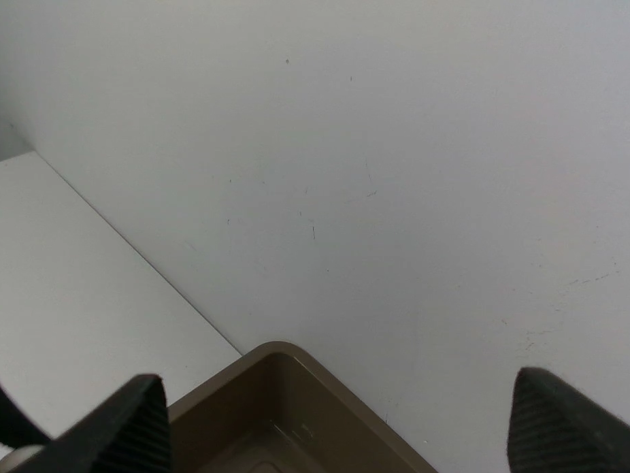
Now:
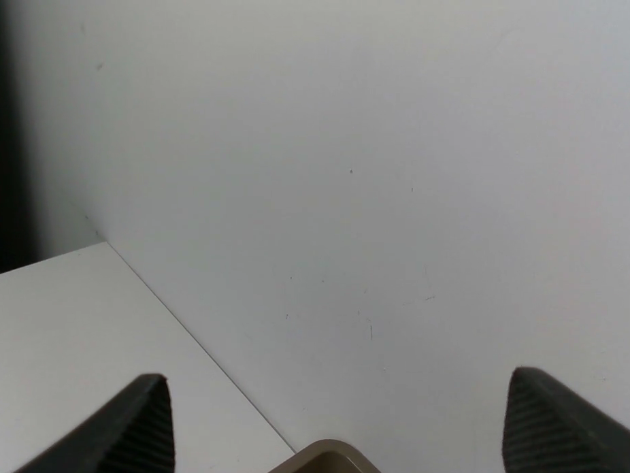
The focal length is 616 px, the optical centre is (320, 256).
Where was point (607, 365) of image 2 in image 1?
[543, 252]
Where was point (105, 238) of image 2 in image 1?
[32, 147]
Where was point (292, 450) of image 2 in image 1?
[241, 354]
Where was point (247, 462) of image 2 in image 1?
[195, 367]
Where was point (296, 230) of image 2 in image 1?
[233, 128]
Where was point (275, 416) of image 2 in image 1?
[222, 322]
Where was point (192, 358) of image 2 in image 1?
[134, 268]
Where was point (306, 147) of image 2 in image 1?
[239, 35]
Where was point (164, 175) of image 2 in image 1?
[89, 73]
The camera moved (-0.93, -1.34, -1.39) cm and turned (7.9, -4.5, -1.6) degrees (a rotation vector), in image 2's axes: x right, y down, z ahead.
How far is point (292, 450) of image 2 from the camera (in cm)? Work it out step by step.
In image 1: (241, 354)
Lens distortion: small
Without the rotation = (241, 354) rotated by (-7.9, 4.5, 1.6) degrees = (284, 441)
Parallax in y = 441 - 450 = -9 px, too small to triangulate
Depth by eye ≈ 70.6 cm
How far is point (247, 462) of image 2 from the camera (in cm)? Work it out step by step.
In image 1: (195, 367)
Lens distortion: small
Without the rotation = (195, 367) rotated by (-7.9, 4.5, 1.6) degrees = (237, 452)
Parallax in x = 237 - 247 = -10 px
Pixels from centre = 237 - 320 = -83 px
Depth = (focal length · move right - pixels from centre · move ahead) / parallax = (616 · (-0.93) - (-83) · (-1.39)) / (-10) = (-572.88 - 115.37) / (-10) = -688.25 / (-10) = 68.8 cm
